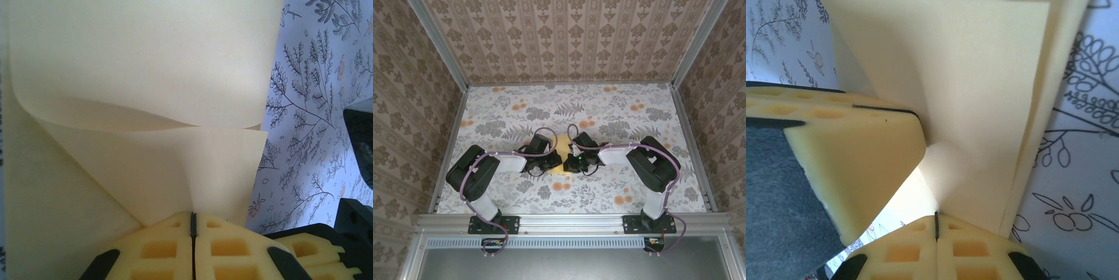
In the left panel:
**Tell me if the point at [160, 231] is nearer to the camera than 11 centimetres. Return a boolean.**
true

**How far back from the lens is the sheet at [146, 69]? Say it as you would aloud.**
seven centimetres

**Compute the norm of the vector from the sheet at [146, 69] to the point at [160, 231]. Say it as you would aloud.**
five centimetres

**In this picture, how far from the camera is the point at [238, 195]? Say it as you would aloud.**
eleven centimetres

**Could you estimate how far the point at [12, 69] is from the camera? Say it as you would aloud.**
five centimetres

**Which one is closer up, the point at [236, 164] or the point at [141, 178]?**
the point at [141, 178]

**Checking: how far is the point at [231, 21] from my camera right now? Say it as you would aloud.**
nine centimetres

